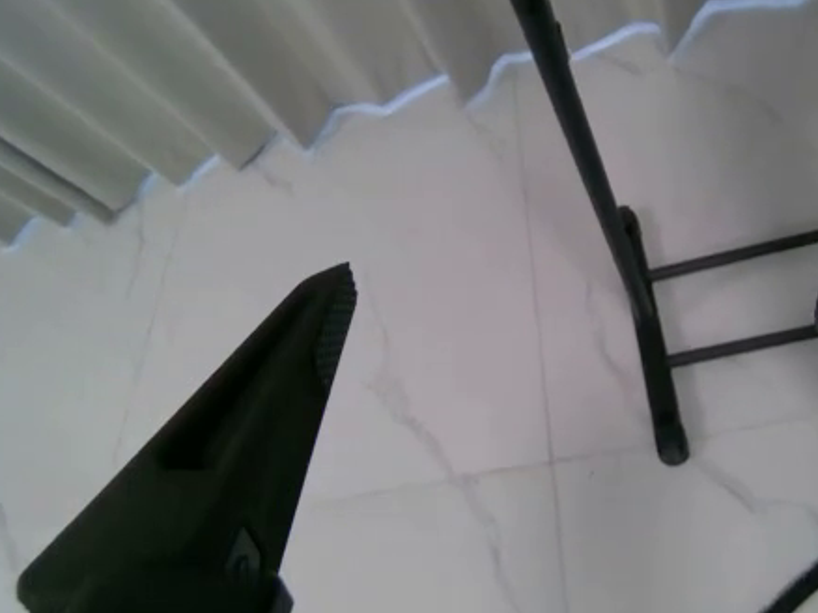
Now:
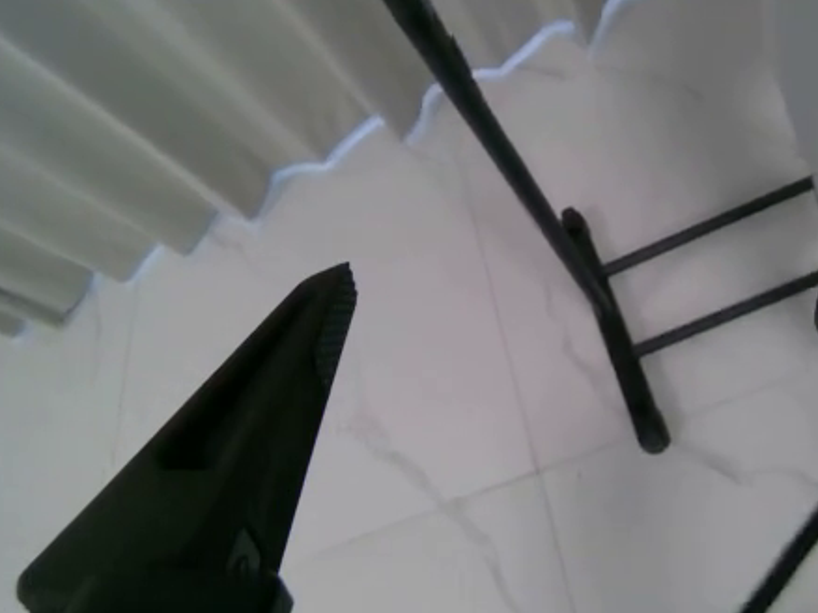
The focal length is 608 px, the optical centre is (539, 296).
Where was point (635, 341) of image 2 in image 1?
[670, 351]
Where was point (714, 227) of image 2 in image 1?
[768, 252]
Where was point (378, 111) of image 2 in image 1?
[446, 69]
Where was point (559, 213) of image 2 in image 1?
[618, 209]
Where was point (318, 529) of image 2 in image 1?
[325, 477]
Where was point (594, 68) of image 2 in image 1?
[672, 72]
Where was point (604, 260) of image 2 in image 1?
[651, 265]
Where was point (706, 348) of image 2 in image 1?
[740, 371]
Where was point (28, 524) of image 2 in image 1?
[48, 419]
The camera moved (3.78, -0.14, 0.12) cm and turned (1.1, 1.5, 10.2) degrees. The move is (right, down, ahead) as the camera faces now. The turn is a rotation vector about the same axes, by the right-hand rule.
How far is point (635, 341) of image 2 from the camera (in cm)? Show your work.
In image 1: (670, 351)
Lens distortion: small
Corrected for the turn = (670, 351) rotated by (-1.1, -1.5, -10.2) degrees = (662, 340)
Parallax in x = 662 - 635 = 27 px
Pixels from centre = 662 - 539 = 123 px
Depth = (focal length * move right - pixels from centre * move ahead) / parallax = (608 * 3.78 - 123 * 0.12) / 27 = (2298.24 - 14.76) / 27 = 2283.48 / 27 = 84.6 cm
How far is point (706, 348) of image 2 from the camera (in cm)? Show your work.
In image 1: (740, 371)
Lens distortion: small
Corrected for the turn = (740, 371) rotated by (-1.1, -1.5, -10.2) degrees = (734, 347)
Parallax in x = 734 - 706 = 28 px
Pixels from centre = 734 - 539 = 195 px
Depth = (focal length * move right - pixels from centre * move ahead) / parallax = (608 * 3.78 - 195 * 0.12) / 28 = (2298.24 - 23.4) / 28 = 2274.84 / 28 = 81.2 cm
